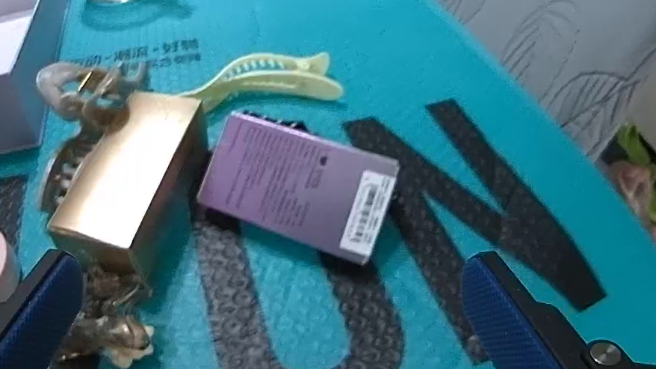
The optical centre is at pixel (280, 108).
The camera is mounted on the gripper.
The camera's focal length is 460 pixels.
Relative to the camera, what is the 3D location of the purple card? Give three values in mm along the axes x forward, y left, z up.

(214, -17, -33)

